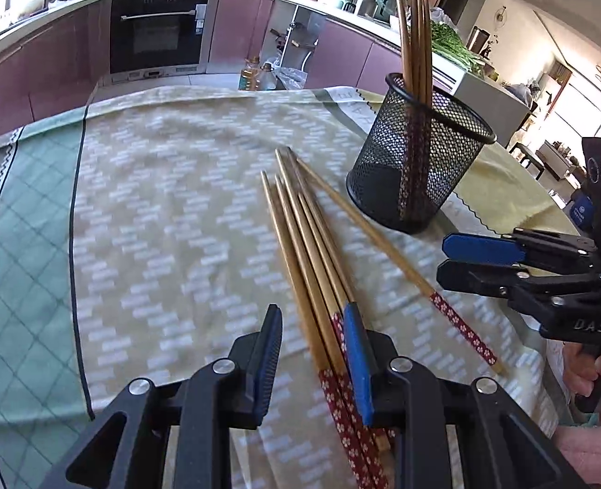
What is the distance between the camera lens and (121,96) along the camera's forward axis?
0.741 ft

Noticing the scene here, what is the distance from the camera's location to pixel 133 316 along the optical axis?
0.409ft

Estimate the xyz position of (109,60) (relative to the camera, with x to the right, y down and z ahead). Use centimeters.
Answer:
(-147.2, -137.3, 145.3)

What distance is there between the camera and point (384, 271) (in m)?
0.18

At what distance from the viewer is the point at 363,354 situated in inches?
3.40

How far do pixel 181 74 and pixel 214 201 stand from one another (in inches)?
93.06

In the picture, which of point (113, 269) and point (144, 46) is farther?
point (144, 46)

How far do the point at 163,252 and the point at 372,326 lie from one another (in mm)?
127

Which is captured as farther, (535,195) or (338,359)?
(535,195)

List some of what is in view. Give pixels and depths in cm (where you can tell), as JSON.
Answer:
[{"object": "black mesh cup", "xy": [422, 162]}, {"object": "patterned cloth", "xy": [162, 199], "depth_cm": 17.4}, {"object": "oven", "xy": [157, 32], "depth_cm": 150.1}]

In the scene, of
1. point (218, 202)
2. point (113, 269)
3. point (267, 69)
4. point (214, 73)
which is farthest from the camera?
point (214, 73)

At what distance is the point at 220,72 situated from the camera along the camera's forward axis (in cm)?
203.9

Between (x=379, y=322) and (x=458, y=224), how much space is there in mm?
146

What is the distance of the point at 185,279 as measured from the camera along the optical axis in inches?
5.74

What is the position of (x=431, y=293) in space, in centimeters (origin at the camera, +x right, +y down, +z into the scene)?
(9.0, 3.4, 17.9)

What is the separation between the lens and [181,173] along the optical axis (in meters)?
0.19

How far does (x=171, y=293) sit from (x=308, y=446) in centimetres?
10.2

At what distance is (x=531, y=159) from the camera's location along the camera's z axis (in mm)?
1726
